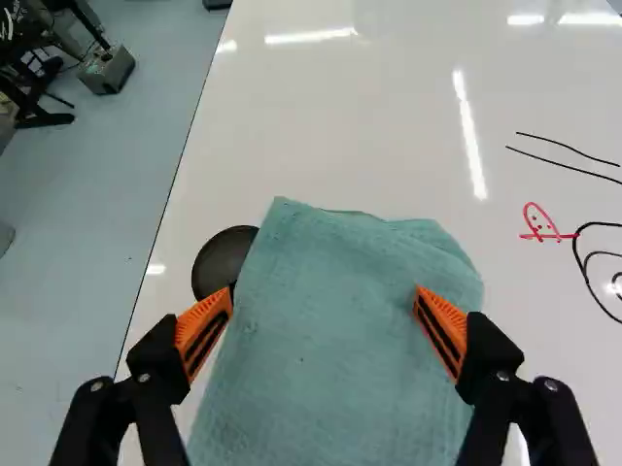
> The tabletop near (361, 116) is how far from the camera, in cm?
About 27.0 cm from the camera.
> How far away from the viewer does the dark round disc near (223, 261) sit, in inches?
The dark round disc near (223, 261) sits about 8.5 in away.
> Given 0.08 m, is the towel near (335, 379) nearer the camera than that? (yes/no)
No.
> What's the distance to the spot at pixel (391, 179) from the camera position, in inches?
About 9.2 in from the camera.
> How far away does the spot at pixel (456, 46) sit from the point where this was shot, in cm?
29.8 cm or so.
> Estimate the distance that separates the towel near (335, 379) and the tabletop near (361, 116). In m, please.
My estimate is 0.269 m.
